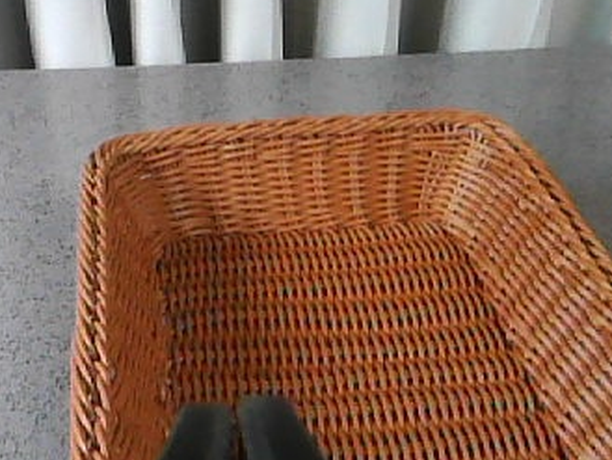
Query: For my depth test, please say which of pixel x=558, y=397 and pixel x=345, y=265 is the farther object. Use a full sentence.
Result: Of pixel x=558, y=397 and pixel x=345, y=265, the one with the larger depth is pixel x=345, y=265.
Query: What's the depth to pixel x=114, y=123? [cm] Use a full sentence.
Result: From the lens, pixel x=114, y=123 is about 63.8 centimeters away.
Query: Now determine: pixel x=222, y=12 or pixel x=423, y=351, which is farther from the camera? Use a full sentence.
Result: Out of pixel x=222, y=12 and pixel x=423, y=351, the one further from the camera is pixel x=222, y=12.
Query: I'd like the distance from the camera to pixel x=265, y=19. [cm] Use a full sentence.
Result: Relative to the camera, pixel x=265, y=19 sits at a depth of 71.0 centimeters.
Query: Tell me the distance from the viewpoint to pixel x=36, y=25. [cm] Use a full sentence.
Result: The camera depth at pixel x=36, y=25 is 69.8 centimeters.
